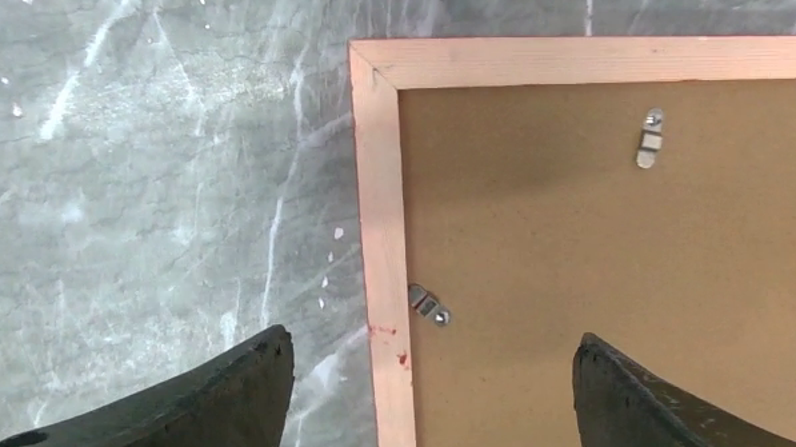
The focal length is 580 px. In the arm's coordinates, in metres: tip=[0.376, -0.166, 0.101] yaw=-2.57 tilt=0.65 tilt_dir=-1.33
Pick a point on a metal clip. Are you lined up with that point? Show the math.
Metal clip: pixel (424, 303)
Where the gripper would land if lowered straight down: (395, 266)
Error right in the picture ≈ 0.011 m
Error up in the picture ≈ -0.016 m
Picture right, in the arm's axes = (cos(yaw), sin(yaw)) = (cos(-2.57), sin(-2.57)) = (-0.841, -0.541)
Picture up, in the arm's axes = (-sin(yaw), cos(yaw)) = (0.541, -0.841)
Move = error right × picture right + error up × picture up = 0.011 × (-0.841, -0.541) + (-0.016) × (0.541, -0.841) = (-0.018, 0.008) m
New position = tip + move = (0.376, -0.166) + (-0.018, 0.008) = (0.358, -0.158) m
Length of the move = √((-0.018)² + 0.008²) = 0.01970 m
Lined up (within 0.02 m)? 0.01970 < 0.02, so yes
